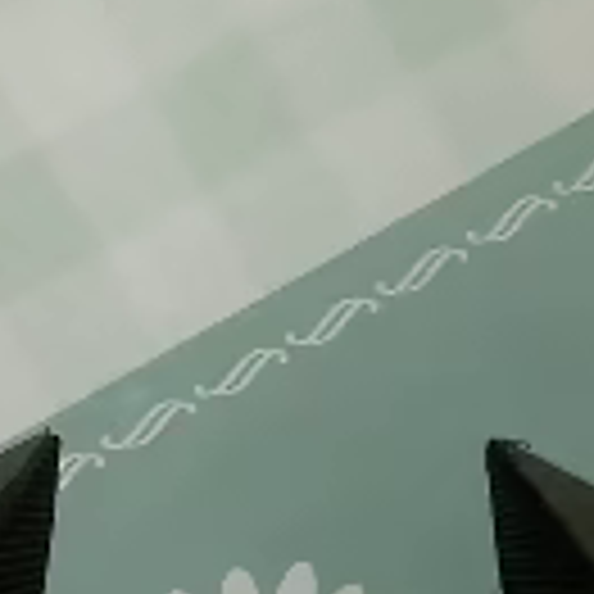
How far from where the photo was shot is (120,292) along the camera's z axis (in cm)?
35.1

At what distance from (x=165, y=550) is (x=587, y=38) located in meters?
0.222

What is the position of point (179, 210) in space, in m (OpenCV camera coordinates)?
(-0.038, -0.028, 0.352)

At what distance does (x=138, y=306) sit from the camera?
0.352 metres

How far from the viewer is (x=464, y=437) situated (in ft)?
1.209

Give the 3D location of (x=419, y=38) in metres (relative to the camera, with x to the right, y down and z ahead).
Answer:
(0.040, -0.085, 0.359)

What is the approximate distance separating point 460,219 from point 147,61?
0.115 meters

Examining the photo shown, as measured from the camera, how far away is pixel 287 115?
35.5cm

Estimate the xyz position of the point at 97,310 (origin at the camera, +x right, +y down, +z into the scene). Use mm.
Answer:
(-64, 4, 351)

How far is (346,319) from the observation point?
362mm

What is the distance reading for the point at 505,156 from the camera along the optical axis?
0.366m

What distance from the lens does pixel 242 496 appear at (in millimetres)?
360

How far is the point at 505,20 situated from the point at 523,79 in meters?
0.020

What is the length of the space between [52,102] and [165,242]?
5.7 centimetres

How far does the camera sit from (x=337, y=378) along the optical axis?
362mm

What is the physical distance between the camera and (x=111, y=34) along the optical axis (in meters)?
0.346

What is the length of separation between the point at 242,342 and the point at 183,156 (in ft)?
0.208

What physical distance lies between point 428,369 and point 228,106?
10.9cm
